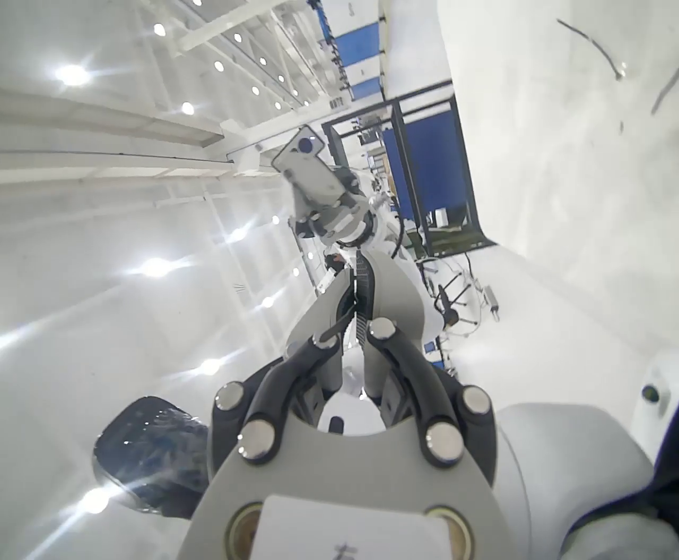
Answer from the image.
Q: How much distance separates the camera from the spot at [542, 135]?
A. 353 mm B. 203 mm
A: A
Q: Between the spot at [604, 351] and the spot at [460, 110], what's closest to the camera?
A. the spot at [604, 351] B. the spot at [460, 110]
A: B
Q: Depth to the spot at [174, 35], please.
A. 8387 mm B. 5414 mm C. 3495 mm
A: C
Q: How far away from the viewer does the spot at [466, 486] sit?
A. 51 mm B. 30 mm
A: A
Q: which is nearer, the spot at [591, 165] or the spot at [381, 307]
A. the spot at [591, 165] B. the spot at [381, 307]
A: B
